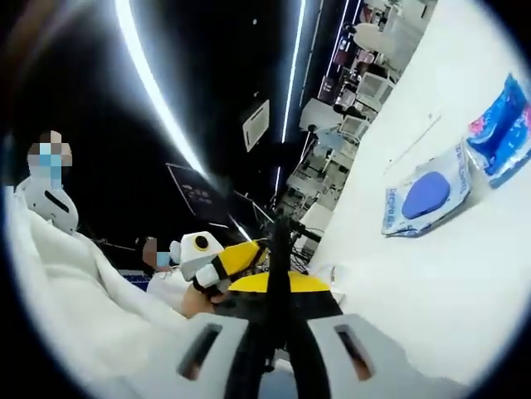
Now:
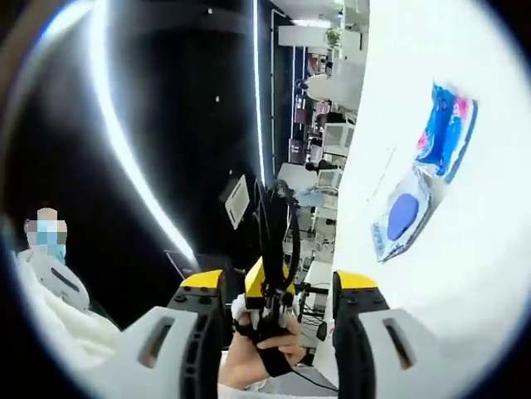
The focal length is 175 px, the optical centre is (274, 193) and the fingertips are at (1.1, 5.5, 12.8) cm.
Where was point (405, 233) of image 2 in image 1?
[423, 217]
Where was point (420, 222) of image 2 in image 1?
[446, 214]
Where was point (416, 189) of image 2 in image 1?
[454, 175]
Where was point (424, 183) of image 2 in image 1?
[467, 171]
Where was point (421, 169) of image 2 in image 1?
[468, 153]
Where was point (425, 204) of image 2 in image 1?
[459, 196]
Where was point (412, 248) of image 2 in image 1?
[427, 237]
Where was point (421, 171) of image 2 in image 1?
[468, 157]
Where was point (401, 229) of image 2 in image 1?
[420, 210]
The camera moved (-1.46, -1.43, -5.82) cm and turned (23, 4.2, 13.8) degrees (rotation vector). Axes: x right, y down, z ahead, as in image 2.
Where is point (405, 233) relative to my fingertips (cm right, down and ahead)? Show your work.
Same point in image 1: (423, 217)
Lens distortion: too large to triangulate
Depth by eye: about 24.6 cm
Right of the camera: about 23.6 cm
Down from the camera: about 7.1 cm
Offset = (right, down, depth) - fingertips = (23.6, 7.1, 24.6) - (1.1, 5.5, 12.8) = (22.5, 1.6, 11.8) cm
Between the fingers? no
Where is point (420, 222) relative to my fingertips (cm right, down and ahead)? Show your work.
Same point in image 1: (446, 214)
Lens distortion: too large to triangulate
Depth by eye: about 20.2 cm
Right of the camera: about 22.9 cm
Down from the camera: about 4.5 cm
Offset = (right, down, depth) - fingertips = (22.9, 4.5, 20.2) - (1.1, 5.5, 12.8) = (21.8, -1.0, 7.4) cm
Between the fingers? no
